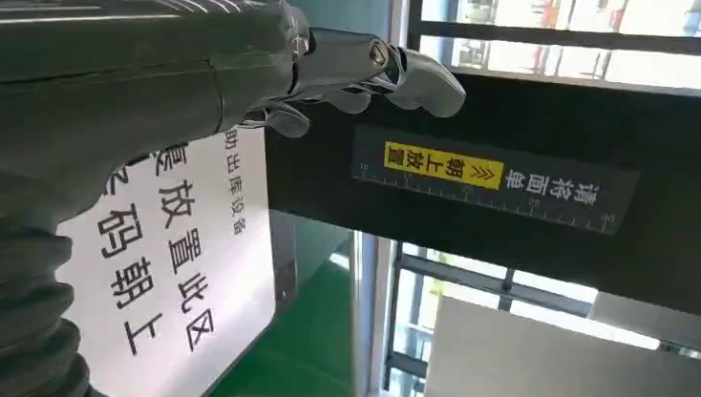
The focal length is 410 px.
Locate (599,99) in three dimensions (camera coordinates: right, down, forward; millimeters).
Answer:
(157, -63, 255)

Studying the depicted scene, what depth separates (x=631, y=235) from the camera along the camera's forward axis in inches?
10.72

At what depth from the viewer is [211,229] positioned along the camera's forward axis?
1.065 feet

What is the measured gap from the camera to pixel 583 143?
26.6 centimetres

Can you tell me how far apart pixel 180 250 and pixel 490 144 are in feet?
0.774

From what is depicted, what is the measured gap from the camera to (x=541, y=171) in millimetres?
281

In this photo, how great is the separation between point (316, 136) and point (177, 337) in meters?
0.192

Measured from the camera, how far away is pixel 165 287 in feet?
0.960

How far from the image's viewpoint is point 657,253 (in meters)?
0.269

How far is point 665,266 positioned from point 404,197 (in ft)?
0.616

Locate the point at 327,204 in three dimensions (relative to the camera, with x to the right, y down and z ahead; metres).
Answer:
(-0.020, 0.006, 0.361)

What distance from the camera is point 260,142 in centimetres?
35.8

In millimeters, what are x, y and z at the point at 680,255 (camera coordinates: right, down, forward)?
(221, 38, 264)

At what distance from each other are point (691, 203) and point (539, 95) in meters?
0.118

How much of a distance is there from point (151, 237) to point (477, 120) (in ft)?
0.770

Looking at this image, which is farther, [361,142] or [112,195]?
[361,142]

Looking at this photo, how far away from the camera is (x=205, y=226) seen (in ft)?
1.042

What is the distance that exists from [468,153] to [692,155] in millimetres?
135

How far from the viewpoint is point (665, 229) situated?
26.3cm

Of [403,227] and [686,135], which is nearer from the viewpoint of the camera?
[686,135]
